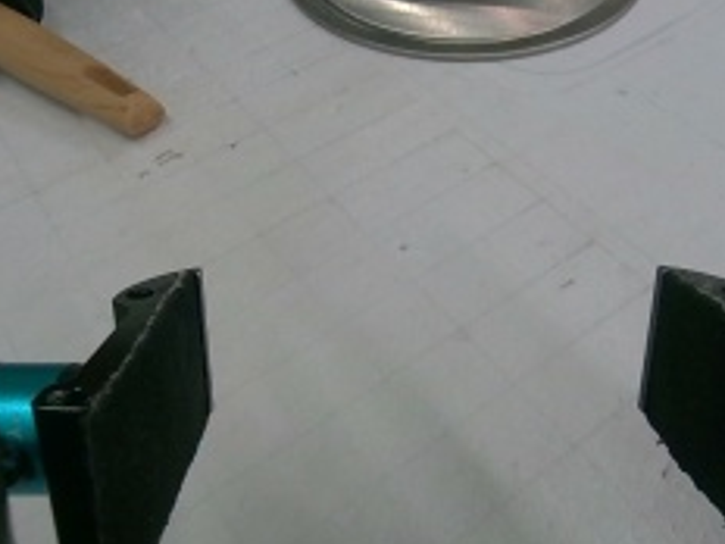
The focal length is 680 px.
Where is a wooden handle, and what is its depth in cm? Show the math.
Location: (17, 45)
Edges: (24, 83), (53, 35)
Span in pixels = sqrt((53 - 24)^2 + (83 - 35)^2) = 56 px
Actual span ≈ 1.9 cm
Distance from the camera = focal length * actual span / span in pixels = 680 * 1.9 / 56 = 23.1 cm
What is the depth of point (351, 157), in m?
0.212
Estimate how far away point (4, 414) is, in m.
0.071
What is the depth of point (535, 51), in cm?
23.7
